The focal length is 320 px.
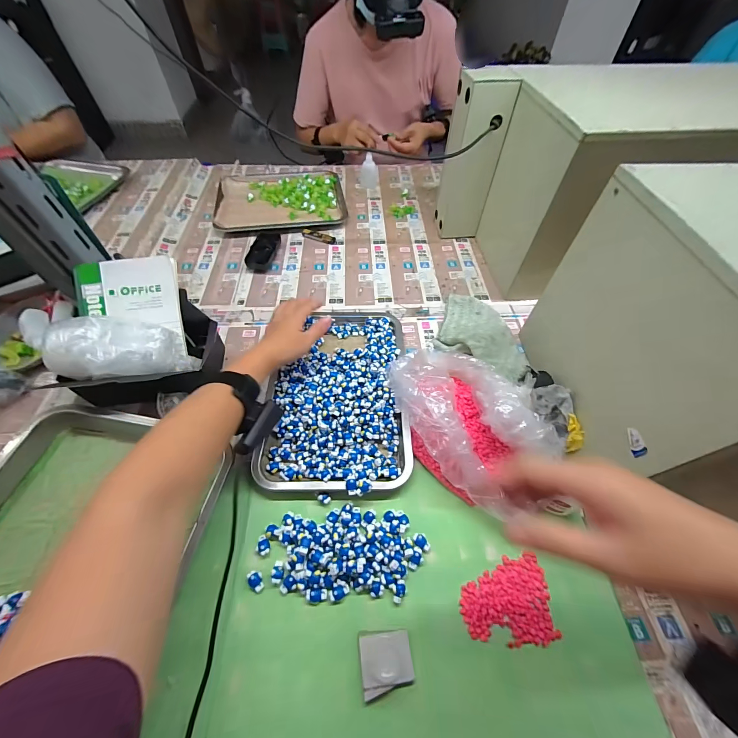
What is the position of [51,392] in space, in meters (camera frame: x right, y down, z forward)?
(-0.485, 0.035, 0.483)

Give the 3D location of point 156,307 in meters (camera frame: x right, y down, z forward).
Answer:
(-0.319, -0.093, 0.475)

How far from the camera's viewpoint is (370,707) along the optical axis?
297 mm

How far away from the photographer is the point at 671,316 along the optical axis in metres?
0.297

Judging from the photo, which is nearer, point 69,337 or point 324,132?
point 69,337

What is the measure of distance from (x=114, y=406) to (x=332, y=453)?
1.162ft

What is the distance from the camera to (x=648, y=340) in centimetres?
32.0

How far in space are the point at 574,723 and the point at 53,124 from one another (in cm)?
170.0

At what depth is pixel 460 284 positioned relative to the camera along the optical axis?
0.651 meters

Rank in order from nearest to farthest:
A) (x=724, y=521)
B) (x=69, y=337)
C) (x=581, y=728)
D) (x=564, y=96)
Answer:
(x=724, y=521)
(x=581, y=728)
(x=69, y=337)
(x=564, y=96)

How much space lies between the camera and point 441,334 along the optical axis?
0.565 metres

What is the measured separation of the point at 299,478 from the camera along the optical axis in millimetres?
412

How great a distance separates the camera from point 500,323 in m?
0.558

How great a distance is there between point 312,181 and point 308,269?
332 millimetres

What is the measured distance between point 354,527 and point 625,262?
42.4 cm

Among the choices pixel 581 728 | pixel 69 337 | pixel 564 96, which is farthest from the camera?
pixel 564 96

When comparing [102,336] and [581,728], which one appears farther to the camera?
[102,336]

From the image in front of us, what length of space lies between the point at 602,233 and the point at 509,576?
40.9 cm

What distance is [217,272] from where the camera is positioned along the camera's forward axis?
26.54 inches

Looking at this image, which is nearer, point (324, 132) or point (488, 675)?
point (488, 675)

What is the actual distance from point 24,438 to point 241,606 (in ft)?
1.145

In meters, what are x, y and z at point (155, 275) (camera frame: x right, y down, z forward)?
(-0.321, -0.141, 0.476)

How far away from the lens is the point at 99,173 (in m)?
0.831
